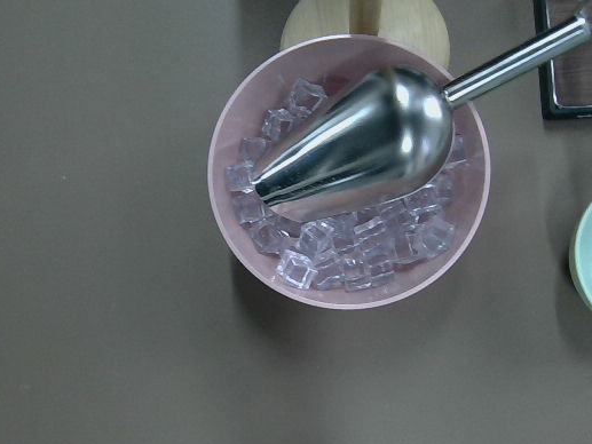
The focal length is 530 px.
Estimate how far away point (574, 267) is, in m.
0.399
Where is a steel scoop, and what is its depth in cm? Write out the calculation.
Pixel: (371, 145)
Edge pixels: (397, 66), (448, 150)
Apparent span = √((448 - 397)² + (150 - 66)²) = 98 px
Actual span ≈ 6.7 cm
Depth = focal length · actual span / apparent span = 530 · 6.7 / 98 = 36.2 cm
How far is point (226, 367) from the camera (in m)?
0.464
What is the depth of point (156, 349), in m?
0.470
